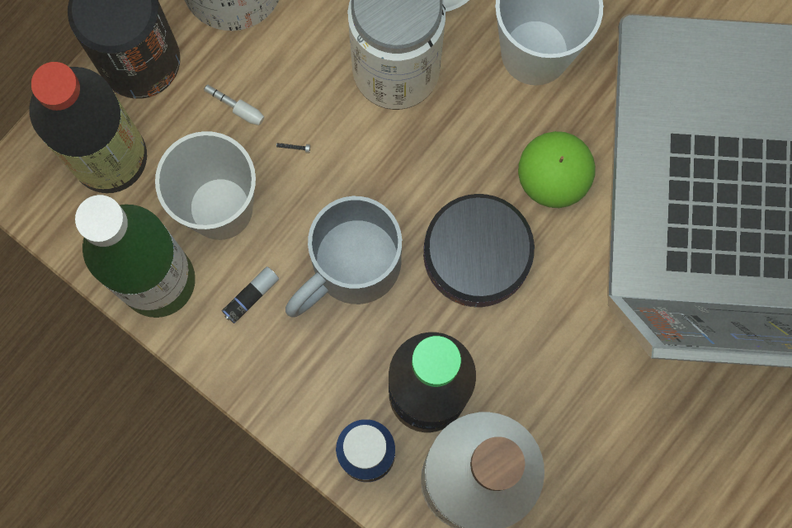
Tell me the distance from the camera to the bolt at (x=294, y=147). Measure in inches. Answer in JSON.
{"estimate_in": 45.5}
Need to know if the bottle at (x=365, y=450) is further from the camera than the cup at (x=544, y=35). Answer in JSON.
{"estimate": false}
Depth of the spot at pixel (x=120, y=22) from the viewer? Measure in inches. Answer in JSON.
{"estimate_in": 41.4}
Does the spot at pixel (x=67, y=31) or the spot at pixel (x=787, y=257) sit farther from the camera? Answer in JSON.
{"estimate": "spot at pixel (x=67, y=31)"}
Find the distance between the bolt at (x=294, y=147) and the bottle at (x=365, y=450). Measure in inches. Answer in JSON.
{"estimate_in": 10.8}
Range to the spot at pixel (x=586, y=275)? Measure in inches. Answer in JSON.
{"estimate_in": 45.0}
